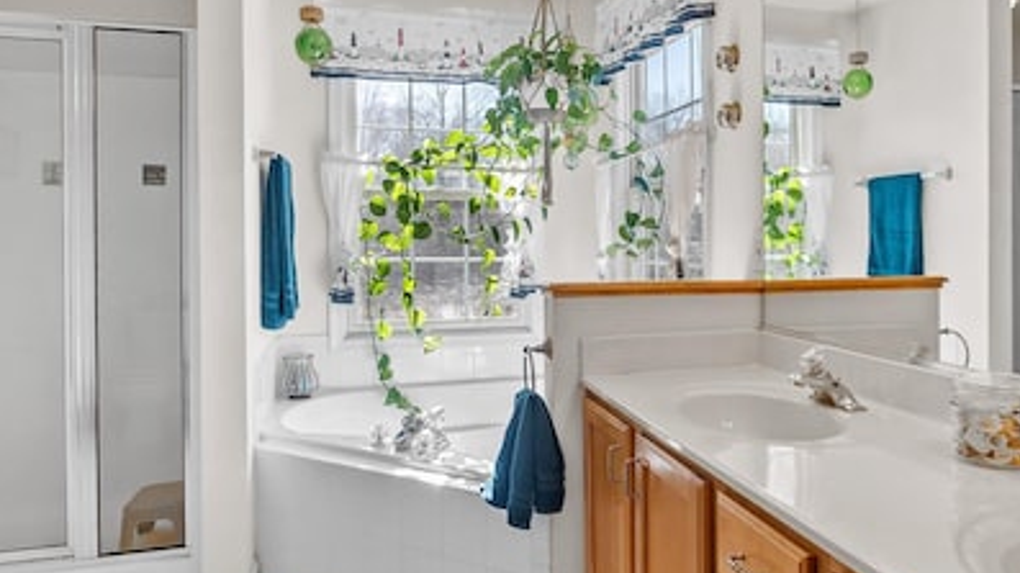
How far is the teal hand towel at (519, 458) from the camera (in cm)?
195.2
